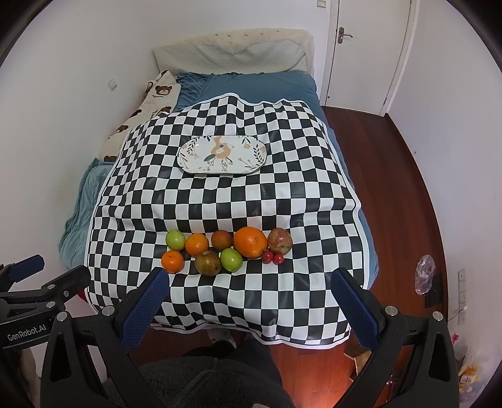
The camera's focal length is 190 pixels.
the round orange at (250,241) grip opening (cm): 6.8
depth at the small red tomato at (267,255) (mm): 398
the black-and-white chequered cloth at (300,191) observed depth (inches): 17.0
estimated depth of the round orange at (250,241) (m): 0.391
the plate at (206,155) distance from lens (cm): 52.2
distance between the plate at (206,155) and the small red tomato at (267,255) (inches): 12.8
